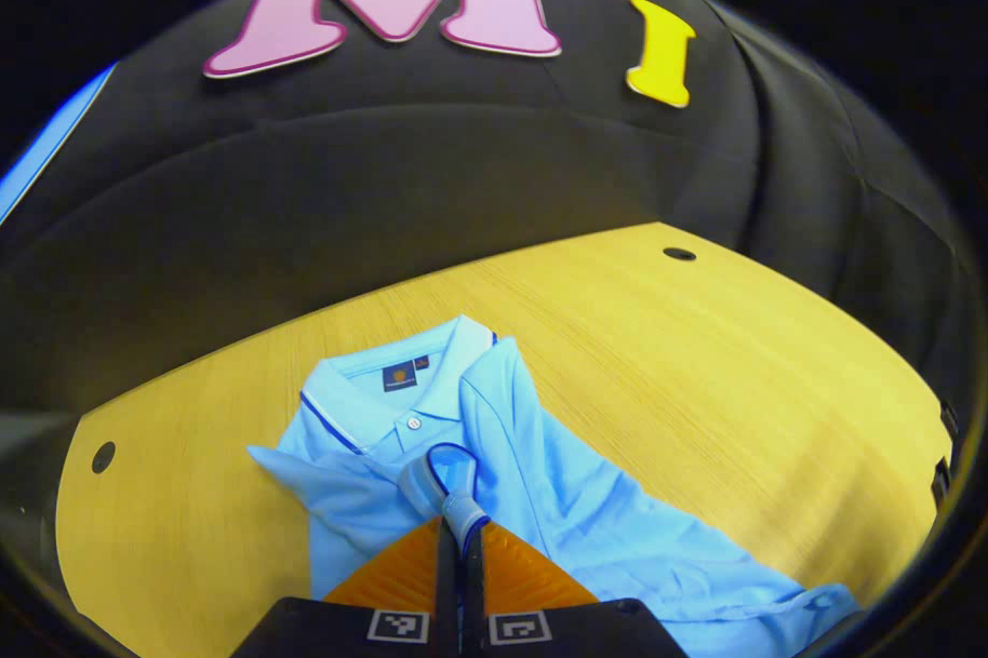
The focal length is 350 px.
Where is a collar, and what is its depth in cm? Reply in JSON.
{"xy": [352, 411], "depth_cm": 26.5}
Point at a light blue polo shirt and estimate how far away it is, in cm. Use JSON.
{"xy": [435, 389], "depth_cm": 26.5}
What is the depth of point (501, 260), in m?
0.43
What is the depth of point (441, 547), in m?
0.11
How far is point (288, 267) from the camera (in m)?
0.32
